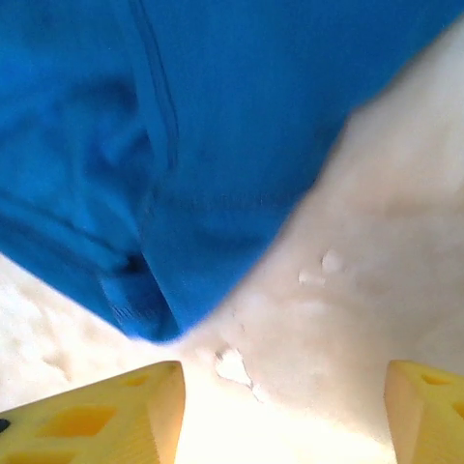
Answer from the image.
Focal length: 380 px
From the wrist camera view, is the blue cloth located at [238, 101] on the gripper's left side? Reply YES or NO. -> YES.
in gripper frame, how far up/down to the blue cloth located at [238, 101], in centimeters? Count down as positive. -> -5.5
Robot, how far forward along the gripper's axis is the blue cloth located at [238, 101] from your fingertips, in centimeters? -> 9.0
